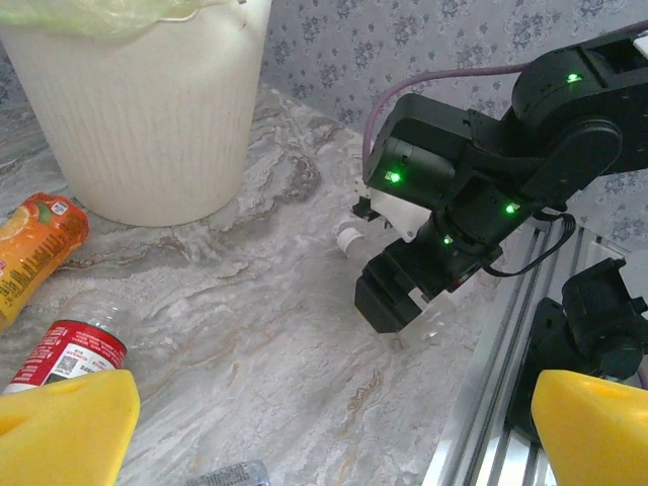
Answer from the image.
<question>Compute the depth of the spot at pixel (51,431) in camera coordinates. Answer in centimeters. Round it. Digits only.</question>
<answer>7</answer>
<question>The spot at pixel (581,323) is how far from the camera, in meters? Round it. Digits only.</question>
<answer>0.37</answer>
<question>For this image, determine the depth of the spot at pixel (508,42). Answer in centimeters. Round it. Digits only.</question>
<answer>58</answer>
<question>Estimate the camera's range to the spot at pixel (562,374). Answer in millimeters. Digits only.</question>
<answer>85</answer>
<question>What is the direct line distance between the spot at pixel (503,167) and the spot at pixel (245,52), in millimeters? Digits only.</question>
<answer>260</answer>
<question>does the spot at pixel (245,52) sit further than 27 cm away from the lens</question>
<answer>Yes</answer>
